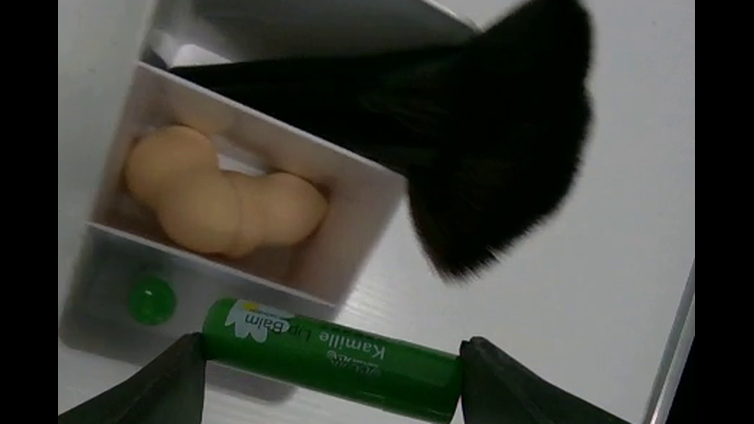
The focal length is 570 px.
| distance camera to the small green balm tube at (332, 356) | 13.8 cm |
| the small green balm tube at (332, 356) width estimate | 1.7 cm |
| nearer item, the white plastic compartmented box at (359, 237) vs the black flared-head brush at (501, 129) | the black flared-head brush |
